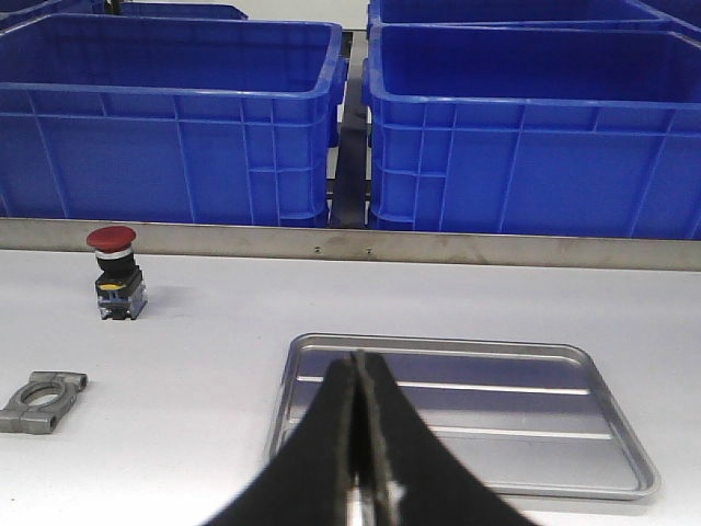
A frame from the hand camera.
Prompt: For the point at x=56, y=354 and the point at x=96, y=455, which is farther from the camera?
Response: the point at x=56, y=354

Prompt: I want to know how far the point at x=44, y=43 is from the point at x=56, y=354. Roughly is fine.
Response: 21 in

Prompt: i need the depth for the point at x=498, y=96
Roughly is fine.
Response: 32 in

Prompt: Give the depth of the point at x=44, y=43 relative to the camera. Roughly is fine.
Response: 30 in

Prompt: Where along the depth axis is the point at x=665, y=41, counting from the camera? Roughly is fine.
Response: 30 in

